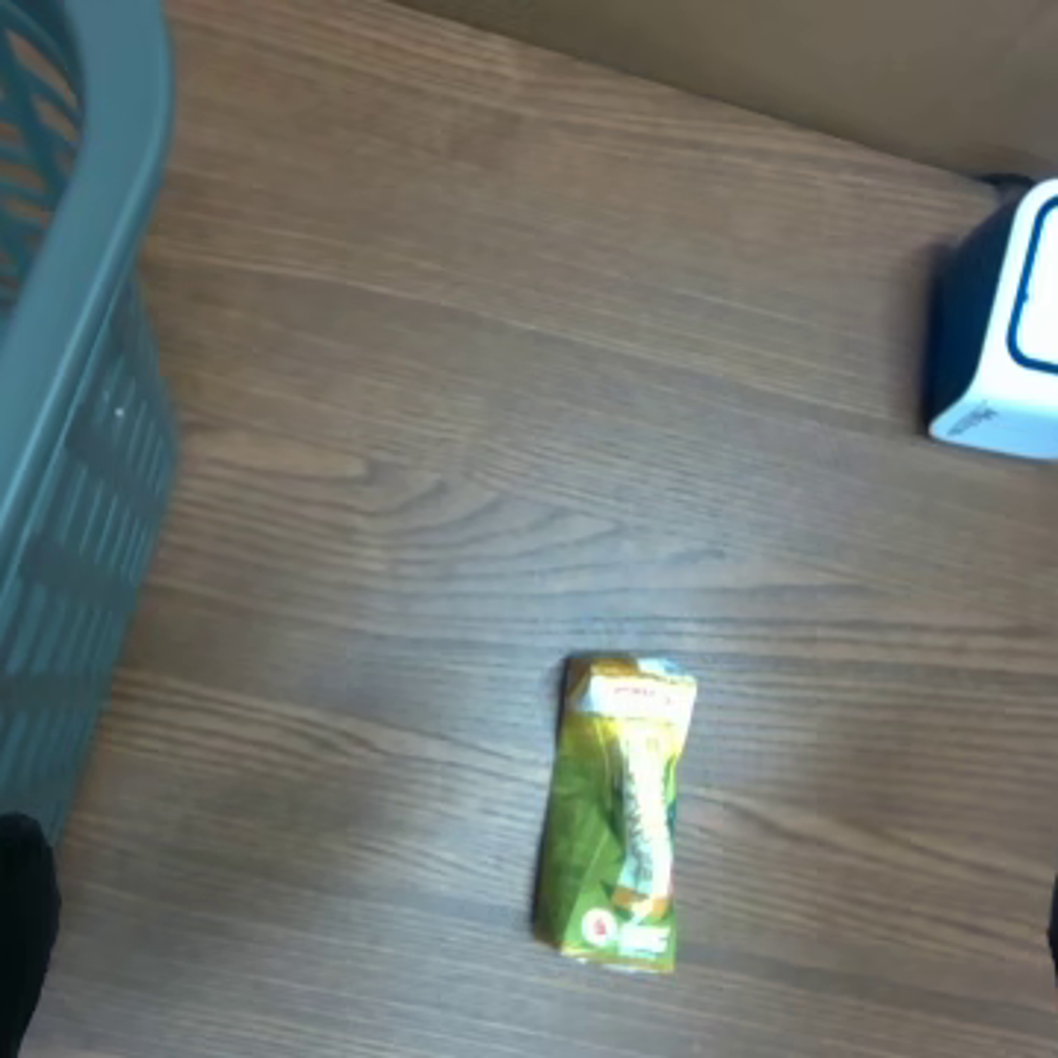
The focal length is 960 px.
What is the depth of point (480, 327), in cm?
49.2
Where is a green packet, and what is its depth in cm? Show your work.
Position in the image: (603, 891)
Edge pixels: (603, 961), (626, 659)
Size in the image = √((626 − 603)² + (961 − 659)²) = 303 px
True size ≈ 13.1 cm
Depth = focal length × true size / size in the image = 960 × 13.1 / 303 = 41.5 cm
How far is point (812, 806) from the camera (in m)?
0.477
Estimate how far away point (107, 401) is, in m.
0.284
